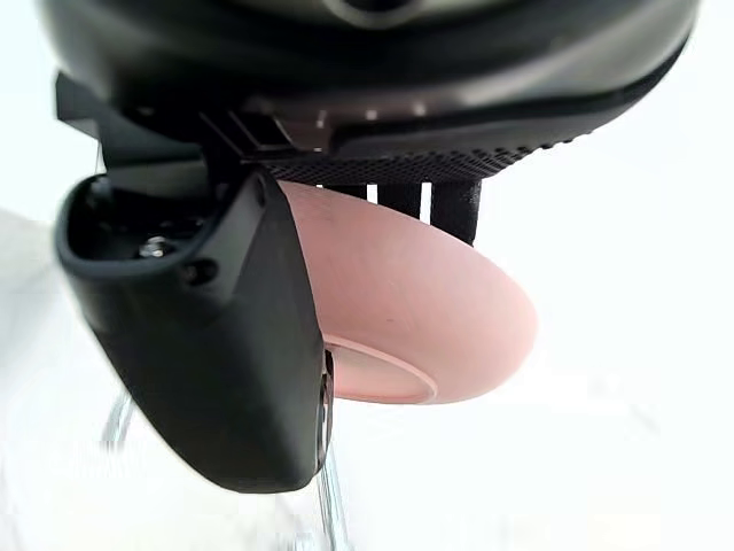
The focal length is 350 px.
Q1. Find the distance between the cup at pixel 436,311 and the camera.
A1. Somewhere near 9.6 cm.

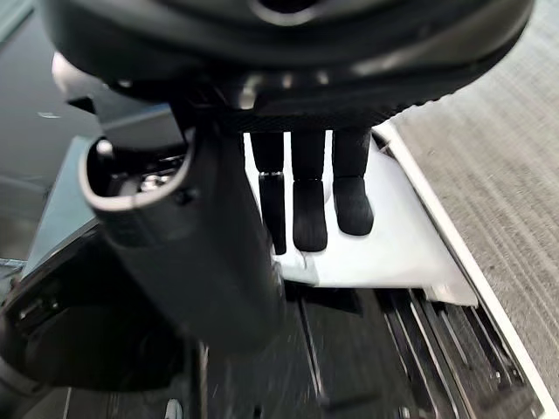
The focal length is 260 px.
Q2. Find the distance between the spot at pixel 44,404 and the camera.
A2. Somewhere near 13.1 cm.

